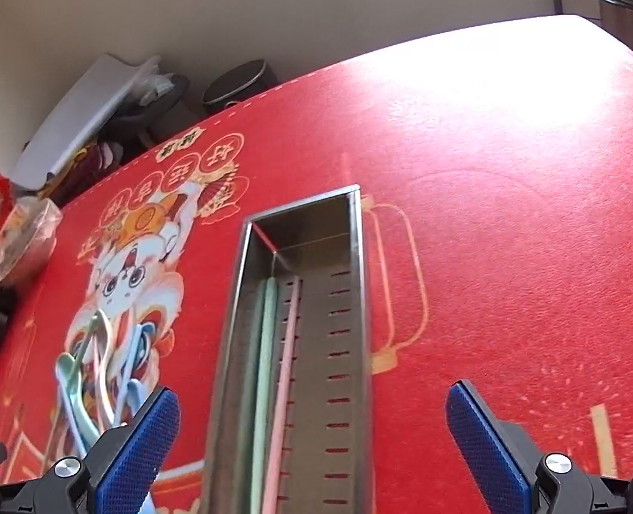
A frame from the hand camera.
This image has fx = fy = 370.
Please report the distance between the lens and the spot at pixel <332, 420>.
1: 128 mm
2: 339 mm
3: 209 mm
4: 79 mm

3

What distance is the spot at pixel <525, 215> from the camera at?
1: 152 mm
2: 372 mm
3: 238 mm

3

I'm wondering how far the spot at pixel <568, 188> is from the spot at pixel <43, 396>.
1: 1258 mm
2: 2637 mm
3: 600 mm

3

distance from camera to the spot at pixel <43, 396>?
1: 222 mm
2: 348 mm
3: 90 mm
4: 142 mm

2

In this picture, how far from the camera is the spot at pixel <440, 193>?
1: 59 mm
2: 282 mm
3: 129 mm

2

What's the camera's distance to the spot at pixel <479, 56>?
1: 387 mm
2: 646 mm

1

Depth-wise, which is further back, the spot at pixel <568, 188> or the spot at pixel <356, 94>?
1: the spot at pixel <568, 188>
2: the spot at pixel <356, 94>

2

